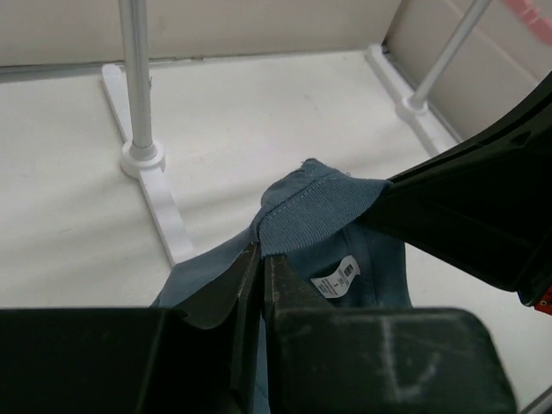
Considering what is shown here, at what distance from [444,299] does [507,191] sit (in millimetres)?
404

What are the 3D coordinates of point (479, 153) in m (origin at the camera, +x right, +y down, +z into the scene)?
(0.085, -0.023, 0.143)

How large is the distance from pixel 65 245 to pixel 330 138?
439 millimetres

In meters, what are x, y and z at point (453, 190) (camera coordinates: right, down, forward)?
(0.079, -0.007, 0.152)

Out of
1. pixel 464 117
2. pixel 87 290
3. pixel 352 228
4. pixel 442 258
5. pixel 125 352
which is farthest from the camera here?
pixel 464 117

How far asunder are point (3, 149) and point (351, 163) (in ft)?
1.67

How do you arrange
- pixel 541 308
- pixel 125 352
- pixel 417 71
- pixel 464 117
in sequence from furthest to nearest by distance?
pixel 417 71 > pixel 464 117 > pixel 541 308 > pixel 125 352

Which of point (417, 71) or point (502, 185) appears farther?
point (417, 71)

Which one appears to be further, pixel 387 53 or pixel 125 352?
pixel 387 53

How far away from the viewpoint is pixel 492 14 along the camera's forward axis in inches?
25.03

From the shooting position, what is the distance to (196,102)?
583mm

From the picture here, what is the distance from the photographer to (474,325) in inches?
1.28

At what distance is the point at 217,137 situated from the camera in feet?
1.81

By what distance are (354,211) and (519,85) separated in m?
0.66

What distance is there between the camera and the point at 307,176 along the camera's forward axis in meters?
0.16

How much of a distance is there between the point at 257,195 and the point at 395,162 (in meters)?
0.28

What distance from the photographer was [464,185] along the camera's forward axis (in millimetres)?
149

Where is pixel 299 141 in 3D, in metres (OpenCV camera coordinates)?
(0.040, -0.111, 0.589)

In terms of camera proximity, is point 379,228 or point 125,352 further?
point 379,228

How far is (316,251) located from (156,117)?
448 mm

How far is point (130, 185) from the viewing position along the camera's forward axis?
1.540ft

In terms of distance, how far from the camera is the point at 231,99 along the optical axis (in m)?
0.61

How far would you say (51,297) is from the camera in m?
0.37
